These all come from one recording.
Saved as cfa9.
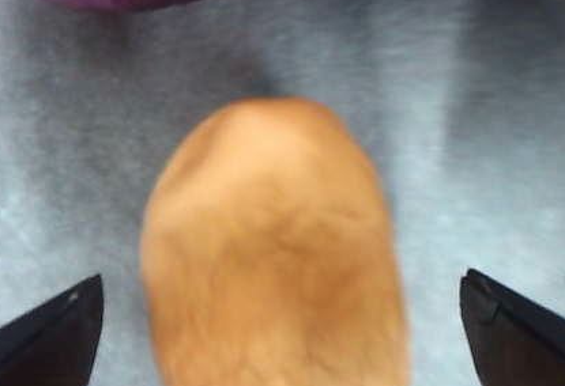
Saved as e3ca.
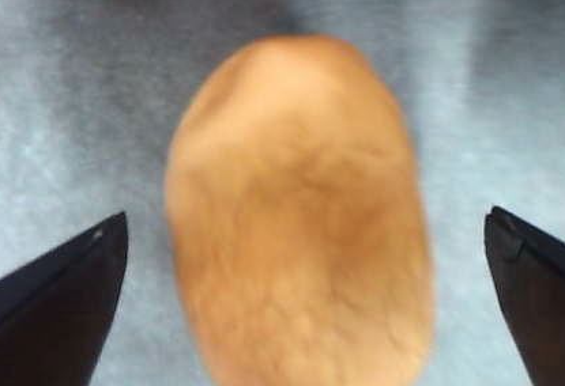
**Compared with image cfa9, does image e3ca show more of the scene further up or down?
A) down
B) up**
A) down

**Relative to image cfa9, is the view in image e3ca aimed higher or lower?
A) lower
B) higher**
A) lower

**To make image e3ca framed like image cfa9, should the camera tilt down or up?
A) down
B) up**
B) up

